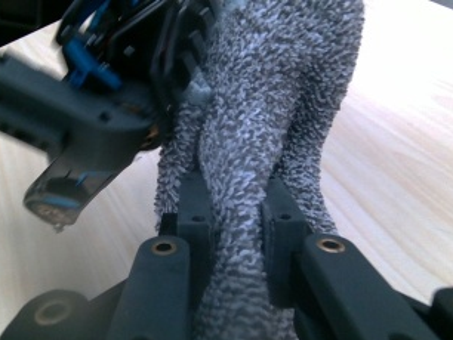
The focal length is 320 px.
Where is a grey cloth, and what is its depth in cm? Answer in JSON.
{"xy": [259, 108], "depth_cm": 8.8}
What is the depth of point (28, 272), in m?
0.237
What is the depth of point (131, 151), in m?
0.092
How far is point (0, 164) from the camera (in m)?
0.305
